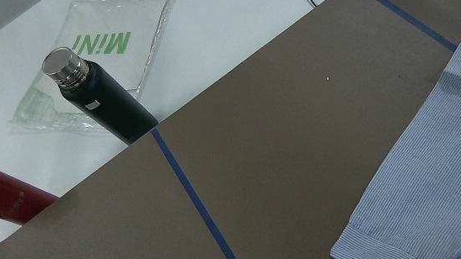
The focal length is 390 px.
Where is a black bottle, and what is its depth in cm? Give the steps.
Position in the image: (84, 83)
Edge pixels: (82, 110), (112, 79)
Size in the image = √((112 - 82)² + (110 - 79)²) = 43 px
Actual size ≈ 6.6 cm
Distance = focal length · actual size / size in the image = 390 · 6.6 / 43 = 59.9 cm
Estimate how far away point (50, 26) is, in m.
0.980
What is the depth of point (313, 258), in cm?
45.6
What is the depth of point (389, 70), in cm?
54.3
